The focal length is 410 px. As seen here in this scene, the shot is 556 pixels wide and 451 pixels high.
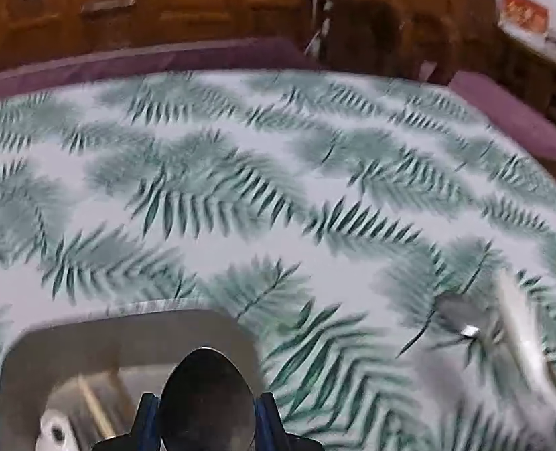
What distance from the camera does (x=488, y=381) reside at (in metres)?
0.248

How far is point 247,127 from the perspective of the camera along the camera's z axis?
0.470m

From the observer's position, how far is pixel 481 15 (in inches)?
52.35

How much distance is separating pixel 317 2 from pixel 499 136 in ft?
2.360

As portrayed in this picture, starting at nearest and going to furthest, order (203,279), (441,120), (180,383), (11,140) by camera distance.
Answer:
(180,383) → (203,279) → (11,140) → (441,120)

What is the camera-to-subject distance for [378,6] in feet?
2.569

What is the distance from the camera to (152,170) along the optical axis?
1.245 ft

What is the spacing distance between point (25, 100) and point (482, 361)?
640 mm

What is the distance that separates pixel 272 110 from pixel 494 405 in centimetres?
41.7

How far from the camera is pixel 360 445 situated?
0.203 m

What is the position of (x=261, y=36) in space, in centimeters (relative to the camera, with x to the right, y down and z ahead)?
(-2.9, -58.9, 118.4)

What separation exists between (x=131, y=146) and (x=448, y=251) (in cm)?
32.9

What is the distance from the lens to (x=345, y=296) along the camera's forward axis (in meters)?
0.289

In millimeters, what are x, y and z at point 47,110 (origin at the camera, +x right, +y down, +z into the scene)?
(-299, -169, 481)

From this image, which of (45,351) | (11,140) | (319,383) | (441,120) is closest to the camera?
(45,351)

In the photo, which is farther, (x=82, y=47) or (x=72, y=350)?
(x=82, y=47)

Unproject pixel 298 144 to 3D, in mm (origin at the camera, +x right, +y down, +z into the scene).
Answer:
(24, -89, 451)

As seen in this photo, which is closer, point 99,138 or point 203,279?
point 203,279

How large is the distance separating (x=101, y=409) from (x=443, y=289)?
10.28 inches

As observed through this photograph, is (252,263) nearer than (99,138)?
Yes

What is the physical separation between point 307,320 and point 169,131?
0.283 m

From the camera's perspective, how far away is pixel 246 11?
114.0cm

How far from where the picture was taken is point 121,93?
530mm
